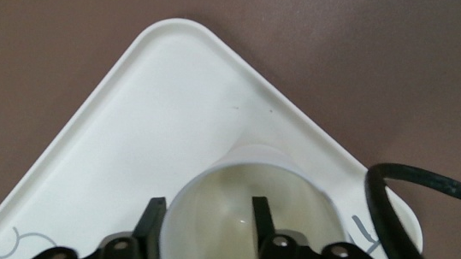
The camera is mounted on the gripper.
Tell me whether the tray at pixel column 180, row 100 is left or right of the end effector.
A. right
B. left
B. left
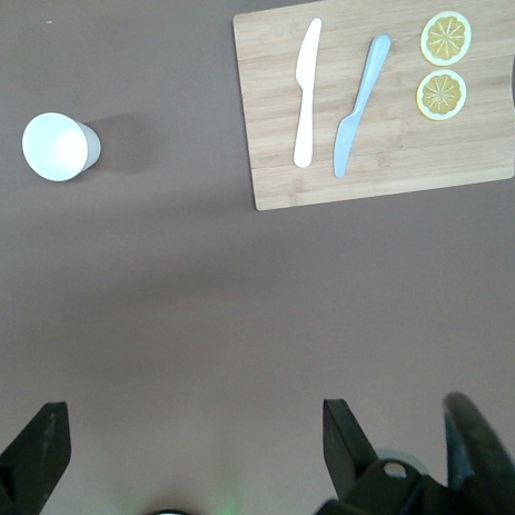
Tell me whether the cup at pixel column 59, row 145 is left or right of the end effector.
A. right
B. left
B. left
